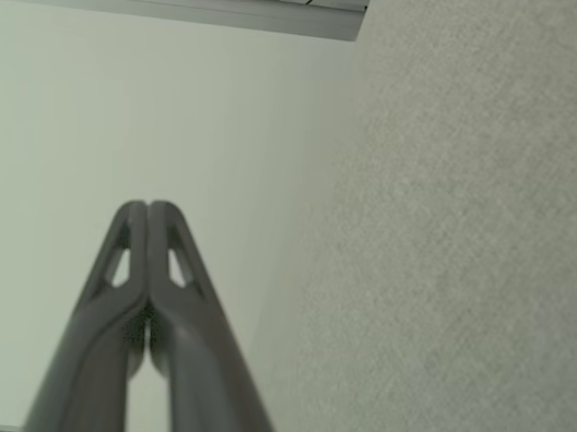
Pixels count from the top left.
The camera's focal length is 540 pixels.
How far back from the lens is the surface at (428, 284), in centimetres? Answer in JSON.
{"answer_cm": 25.5}
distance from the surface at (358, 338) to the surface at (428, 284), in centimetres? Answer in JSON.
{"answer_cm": 7.0}
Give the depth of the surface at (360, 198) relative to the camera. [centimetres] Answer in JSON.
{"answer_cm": 33.0}
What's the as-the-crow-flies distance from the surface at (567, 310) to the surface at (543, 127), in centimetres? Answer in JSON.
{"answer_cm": 6.1}
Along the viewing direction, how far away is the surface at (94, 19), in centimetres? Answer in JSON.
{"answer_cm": 59.7}
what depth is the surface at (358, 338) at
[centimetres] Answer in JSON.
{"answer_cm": 31.0}
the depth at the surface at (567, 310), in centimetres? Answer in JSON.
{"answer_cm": 18.7}
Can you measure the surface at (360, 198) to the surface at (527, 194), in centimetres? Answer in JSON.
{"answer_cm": 13.0}
